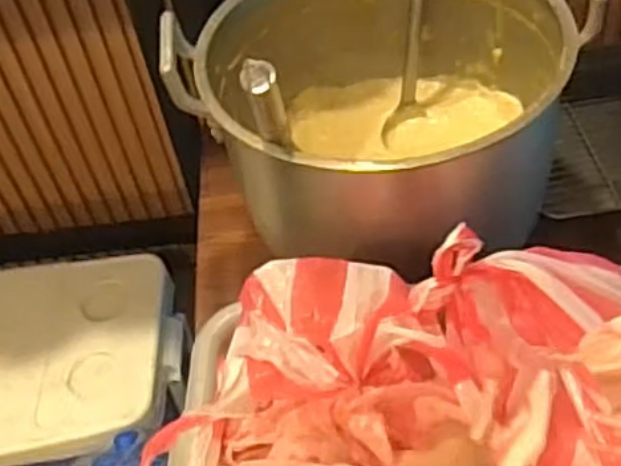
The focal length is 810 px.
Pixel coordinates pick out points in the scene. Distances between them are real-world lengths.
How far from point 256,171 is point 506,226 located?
26.4cm

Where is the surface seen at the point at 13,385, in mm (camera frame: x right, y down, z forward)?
(-456, 229, 1326)

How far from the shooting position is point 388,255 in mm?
785

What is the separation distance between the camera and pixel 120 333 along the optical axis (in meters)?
1.374

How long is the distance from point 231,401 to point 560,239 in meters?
0.517

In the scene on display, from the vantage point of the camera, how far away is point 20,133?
0.947 meters

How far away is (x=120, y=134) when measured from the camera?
38.43 inches

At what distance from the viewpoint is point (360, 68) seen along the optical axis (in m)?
1.028

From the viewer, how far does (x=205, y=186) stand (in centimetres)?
111.5

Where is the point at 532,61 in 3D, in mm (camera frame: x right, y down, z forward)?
(257, -198, 900)

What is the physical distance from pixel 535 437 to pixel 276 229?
458 millimetres

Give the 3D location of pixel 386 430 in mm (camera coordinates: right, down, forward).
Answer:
(55, 138, 591)

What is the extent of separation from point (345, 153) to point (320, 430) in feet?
1.476

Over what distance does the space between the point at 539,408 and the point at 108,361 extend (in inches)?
39.89

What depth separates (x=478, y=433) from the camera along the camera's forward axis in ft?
1.549

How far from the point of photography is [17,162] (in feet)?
3.189

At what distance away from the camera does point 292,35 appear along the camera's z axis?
100.3cm
